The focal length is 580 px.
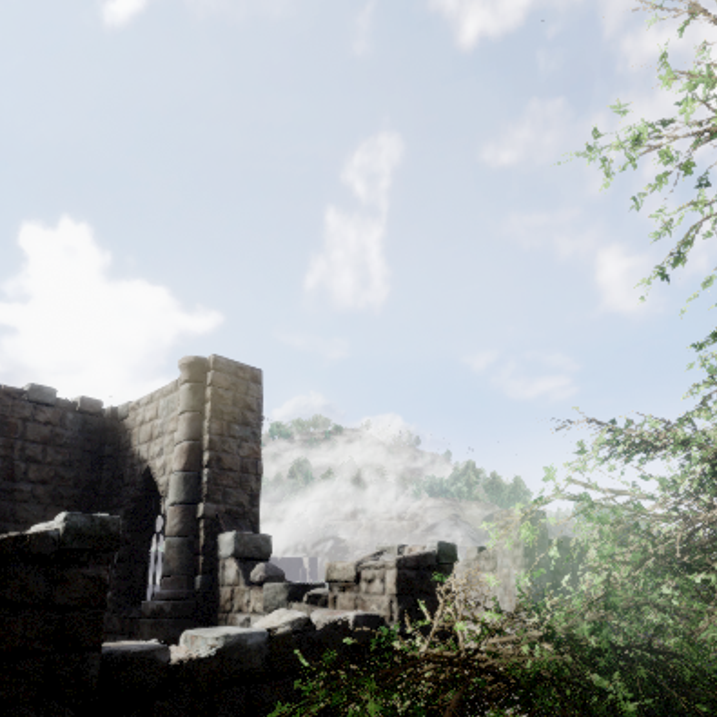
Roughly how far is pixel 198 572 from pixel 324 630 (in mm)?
4620

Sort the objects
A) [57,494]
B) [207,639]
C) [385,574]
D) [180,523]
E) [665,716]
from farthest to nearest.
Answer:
1. [57,494]
2. [180,523]
3. [385,574]
4. [207,639]
5. [665,716]

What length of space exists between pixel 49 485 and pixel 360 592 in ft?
31.3

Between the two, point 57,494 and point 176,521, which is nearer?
point 176,521

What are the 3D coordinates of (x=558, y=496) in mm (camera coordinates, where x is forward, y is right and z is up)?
(4181, 1473, -1015)

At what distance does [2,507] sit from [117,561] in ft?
9.06

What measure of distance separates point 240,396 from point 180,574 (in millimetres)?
3719

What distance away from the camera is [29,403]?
45.2 ft

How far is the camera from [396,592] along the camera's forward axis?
711 centimetres

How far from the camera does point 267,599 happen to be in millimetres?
9132

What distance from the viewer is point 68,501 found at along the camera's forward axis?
13.7m

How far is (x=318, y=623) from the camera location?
23.7 feet

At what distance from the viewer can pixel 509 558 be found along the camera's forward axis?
65.1 feet

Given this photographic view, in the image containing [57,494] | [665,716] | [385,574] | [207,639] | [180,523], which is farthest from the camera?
[57,494]

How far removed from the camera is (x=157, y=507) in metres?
13.6

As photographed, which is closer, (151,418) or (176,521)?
(176,521)

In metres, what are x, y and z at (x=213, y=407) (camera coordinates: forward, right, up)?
(11.50, -2.88, -0.99)

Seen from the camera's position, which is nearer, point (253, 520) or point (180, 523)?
point (180, 523)

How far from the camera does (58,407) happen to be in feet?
46.7

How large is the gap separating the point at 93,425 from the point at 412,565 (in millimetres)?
10498

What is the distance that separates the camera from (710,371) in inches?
221

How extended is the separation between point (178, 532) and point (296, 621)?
16.6 feet

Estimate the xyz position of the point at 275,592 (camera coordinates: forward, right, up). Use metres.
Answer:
(9.05, -1.35, -3.80)
